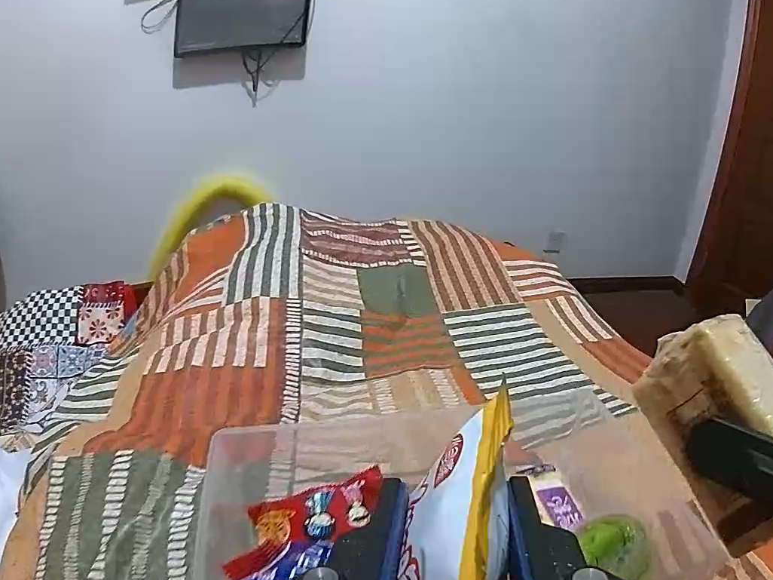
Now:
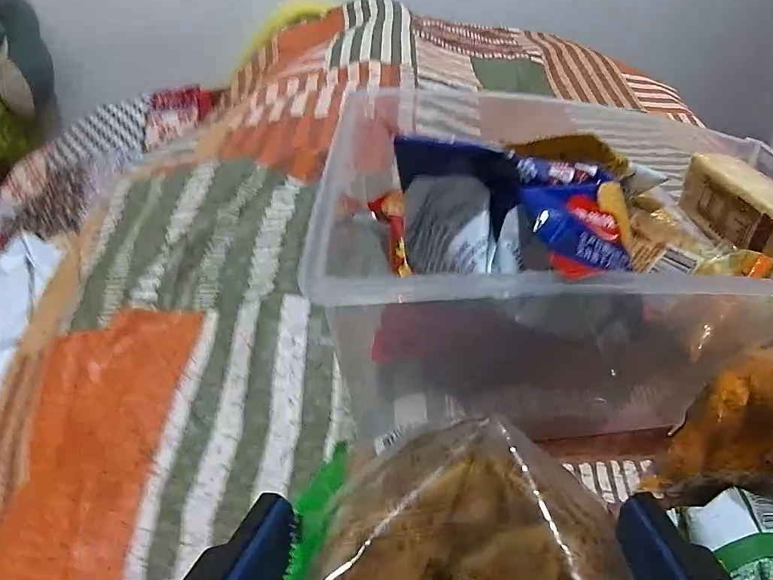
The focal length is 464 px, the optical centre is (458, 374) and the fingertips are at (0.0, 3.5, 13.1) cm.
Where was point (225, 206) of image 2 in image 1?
[141, 505]
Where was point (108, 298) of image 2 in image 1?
[68, 574]
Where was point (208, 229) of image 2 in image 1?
[131, 531]
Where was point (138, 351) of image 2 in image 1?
out of view
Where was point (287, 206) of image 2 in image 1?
[188, 507]
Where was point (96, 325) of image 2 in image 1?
out of view
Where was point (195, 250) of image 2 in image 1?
[125, 549]
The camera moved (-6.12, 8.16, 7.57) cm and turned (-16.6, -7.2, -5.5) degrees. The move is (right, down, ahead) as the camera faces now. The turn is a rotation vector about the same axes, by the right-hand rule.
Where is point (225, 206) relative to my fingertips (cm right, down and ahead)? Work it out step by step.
In image 1: (141, 505)
Lens distortion: too large to triangulate
Depth ~ 21.8 cm
Right of the camera ~ -12.7 cm
Down from the camera ~ -9.1 cm
Offset = (right, down, depth) - fingertips = (-12.7, -9.1, 21.8) - (0.0, 3.5, 13.1) = (-12.7, -12.6, 8.7) cm
Between the fingers? no
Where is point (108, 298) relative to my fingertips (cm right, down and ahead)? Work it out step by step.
In image 1: (68, 574)
Lens distortion: too large to triangulate
Depth ~ 18.8 cm
Right of the camera ~ -18.2 cm
Down from the camera ~ -3.9 cm
Offset = (right, down, depth) - fingertips = (-18.2, -3.9, 18.8) - (0.0, 3.5, 13.1) = (-18.2, -7.4, 5.7) cm
Between the fingers? no
